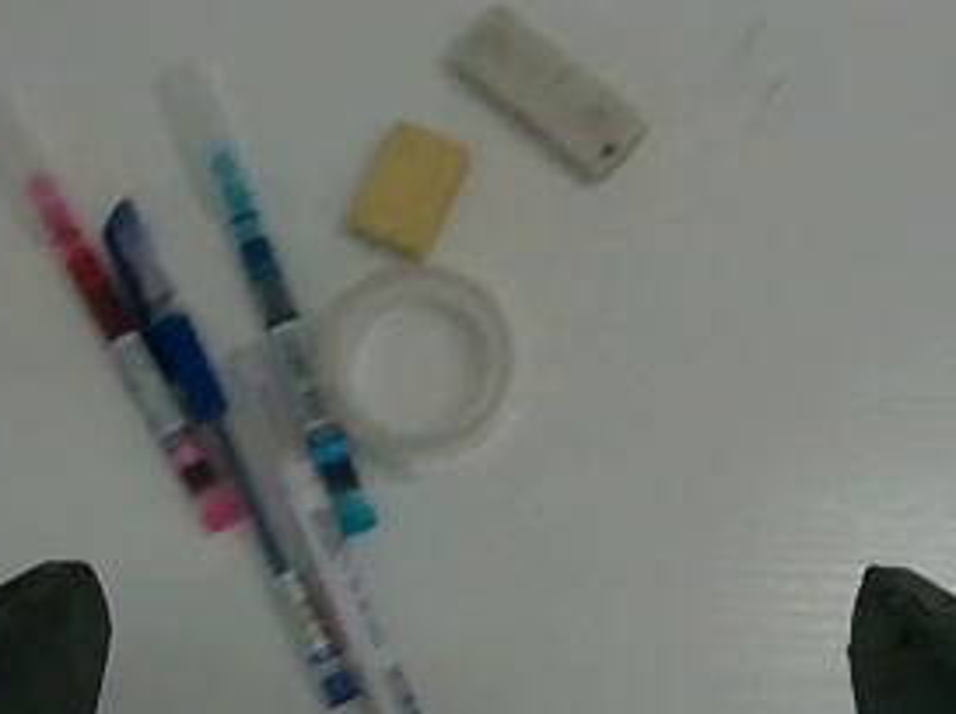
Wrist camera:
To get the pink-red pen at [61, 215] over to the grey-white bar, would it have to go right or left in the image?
Right.
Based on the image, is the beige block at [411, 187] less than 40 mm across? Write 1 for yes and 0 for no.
1
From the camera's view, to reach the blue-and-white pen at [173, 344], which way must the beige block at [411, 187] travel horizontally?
Left.
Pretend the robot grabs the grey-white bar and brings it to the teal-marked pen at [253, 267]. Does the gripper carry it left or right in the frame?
Left.
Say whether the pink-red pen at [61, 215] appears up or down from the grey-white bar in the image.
Down.
